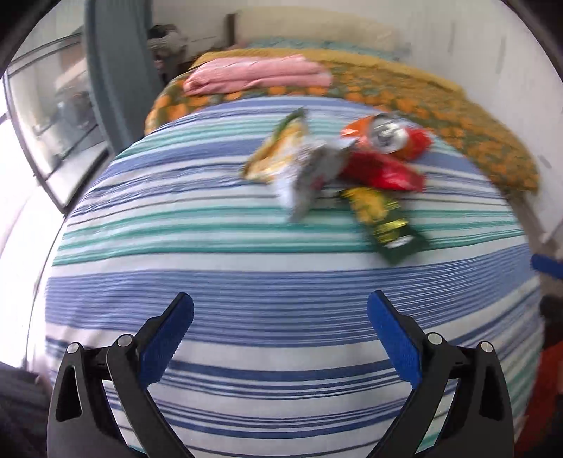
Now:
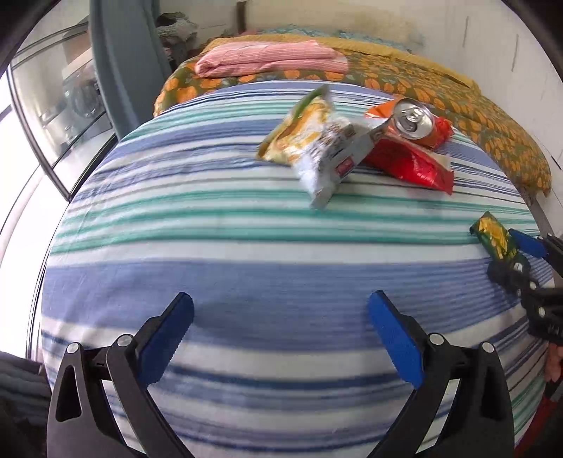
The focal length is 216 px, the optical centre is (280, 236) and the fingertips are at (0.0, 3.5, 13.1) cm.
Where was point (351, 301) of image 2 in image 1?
[326, 303]
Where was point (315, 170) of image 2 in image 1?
[291, 188]
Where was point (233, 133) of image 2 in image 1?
[219, 153]
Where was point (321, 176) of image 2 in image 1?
[298, 193]
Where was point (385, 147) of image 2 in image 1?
[359, 162]
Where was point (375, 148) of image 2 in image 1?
[348, 164]
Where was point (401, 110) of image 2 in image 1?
[374, 127]
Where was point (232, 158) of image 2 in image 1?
[218, 177]
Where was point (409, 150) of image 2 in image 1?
[382, 164]
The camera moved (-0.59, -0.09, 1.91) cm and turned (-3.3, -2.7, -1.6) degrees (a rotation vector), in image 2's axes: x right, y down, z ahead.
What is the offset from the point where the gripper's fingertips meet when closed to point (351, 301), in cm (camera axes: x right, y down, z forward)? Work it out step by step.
In image 1: (326, 303)
Lens distortion: too large to triangulate
Depth ≈ 11.5 cm
Right of the camera ≈ 4.0 cm
Down from the camera ≈ 3.7 cm
From the fingertips = (right, down, depth) − fingertips = (4.0, 3.7, 11.5) − (0.0, 3.5, 13.1) = (4.0, 0.2, -1.6) cm
Would closing now pinch that exact spot? maybe
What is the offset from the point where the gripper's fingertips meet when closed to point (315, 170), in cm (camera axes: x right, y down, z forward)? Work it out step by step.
In image 1: (291, 188)
Lens distortion: too large to triangulate
Depth ≈ 14.0 cm
Right of the camera = (x − centre x) × depth / focal length = (315 − 280) × 14.0 / 216 = 2.3 cm
Down from the camera = (y − centre y) × depth / focal length = (170 − 236) × 14.0 / 216 = -4.3 cm
From the fingertips = (right, down, depth) − fingertips = (2.3, -4.3, 14.0) − (0.0, 3.5, 13.1) = (2.3, -7.8, 0.9) cm
Would closing now pinch that exact spot? no
